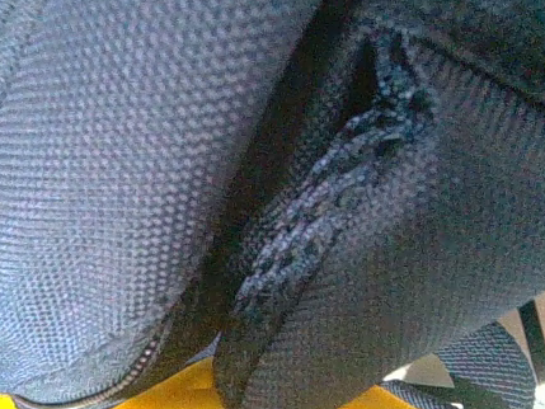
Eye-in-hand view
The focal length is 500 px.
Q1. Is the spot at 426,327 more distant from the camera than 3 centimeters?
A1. yes

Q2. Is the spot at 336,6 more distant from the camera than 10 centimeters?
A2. no

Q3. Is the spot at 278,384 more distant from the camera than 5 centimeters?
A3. yes

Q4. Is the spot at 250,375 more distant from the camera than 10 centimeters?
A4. no

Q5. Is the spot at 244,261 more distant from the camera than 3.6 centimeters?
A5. yes

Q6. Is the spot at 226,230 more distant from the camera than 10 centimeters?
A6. no

